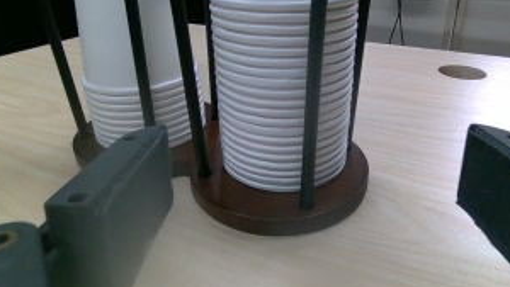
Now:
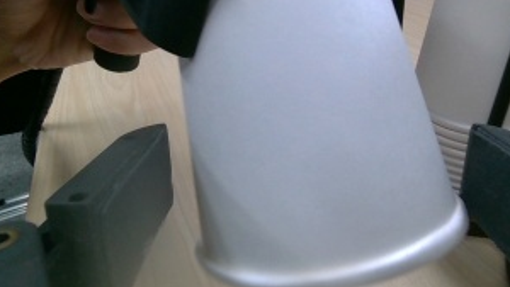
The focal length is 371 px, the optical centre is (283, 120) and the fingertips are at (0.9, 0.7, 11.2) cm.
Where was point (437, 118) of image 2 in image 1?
[100, 88]
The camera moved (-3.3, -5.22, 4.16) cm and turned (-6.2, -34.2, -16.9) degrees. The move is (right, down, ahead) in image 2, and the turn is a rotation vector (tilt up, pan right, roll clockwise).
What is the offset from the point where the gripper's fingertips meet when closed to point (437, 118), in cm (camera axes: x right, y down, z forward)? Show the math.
Match in image 1: (100, 88)
Lens distortion: small
Corrected for the turn = (100, 88) rotated by (6.2, 34.2, 16.9) degrees = (353, 34)
Shift in x = 353 - 437 = -84 px
Pixels from centre = 353 - 283 = 70 px
Depth = (focal length * move right - pixels from centre * move ahead) / shift = (371 * (-3.3) - 70 * 4.16) / (-84) = (-1224.3 - 291.2) / (-84) = -1515.5 / (-84) = 18.0 cm
Right of the camera = (x - centre x) * depth / focal length = (437 - 283) * 18.0 / 371 = 7.5 cm
Down from the camera = (y - centre y) * depth / focal length = (118 - 120) * 18.0 / 371 = -0.1 cm
Offset = (right, down, depth) - fingertips = (7.5, -0.1, 18.0) - (0.9, 0.7, 11.2) = (6.6, -0.8, 6.8) cm
Between the fingers? no
